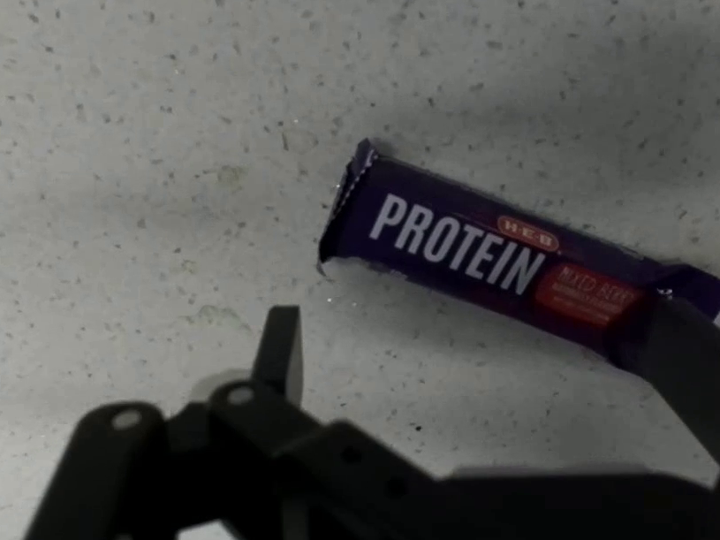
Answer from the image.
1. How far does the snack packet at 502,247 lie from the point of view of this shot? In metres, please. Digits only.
0.212
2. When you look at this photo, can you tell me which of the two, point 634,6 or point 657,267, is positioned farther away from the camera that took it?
point 657,267
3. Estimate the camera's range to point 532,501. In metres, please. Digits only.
0.090
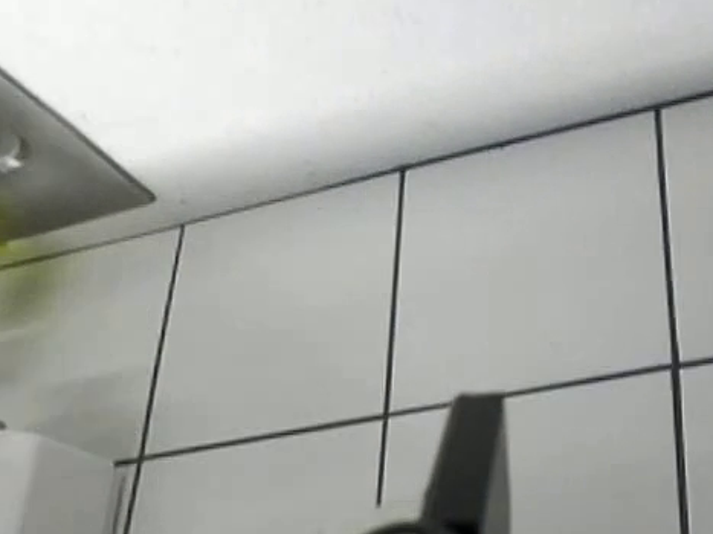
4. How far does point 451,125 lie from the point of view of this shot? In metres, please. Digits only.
0.818
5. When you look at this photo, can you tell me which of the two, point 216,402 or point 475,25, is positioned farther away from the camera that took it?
point 216,402
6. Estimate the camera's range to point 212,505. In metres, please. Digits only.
0.797
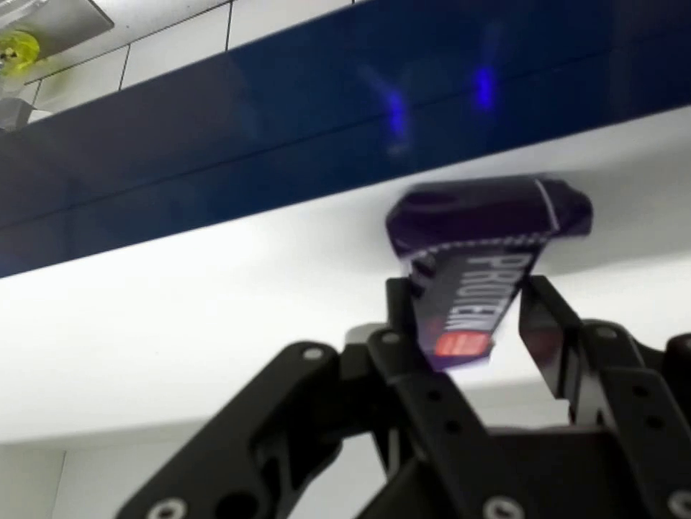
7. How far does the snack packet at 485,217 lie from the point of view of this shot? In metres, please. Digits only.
0.133
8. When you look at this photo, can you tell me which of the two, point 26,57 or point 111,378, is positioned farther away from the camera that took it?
point 26,57
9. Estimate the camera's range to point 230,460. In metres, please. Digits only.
0.087
